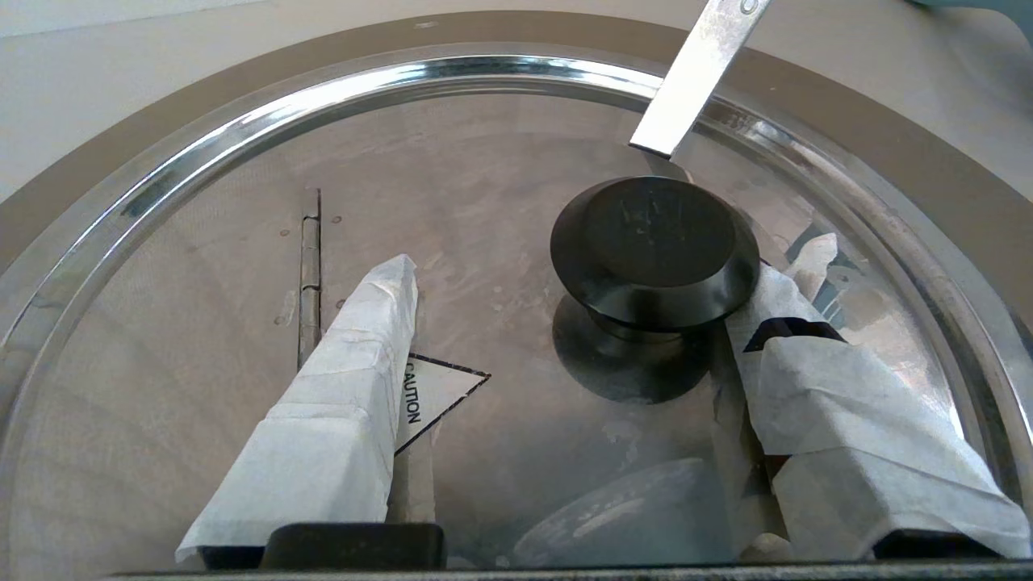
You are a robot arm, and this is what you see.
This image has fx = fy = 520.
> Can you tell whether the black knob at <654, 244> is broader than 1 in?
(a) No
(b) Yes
b
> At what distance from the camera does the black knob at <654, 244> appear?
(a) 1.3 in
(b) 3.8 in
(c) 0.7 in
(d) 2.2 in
b
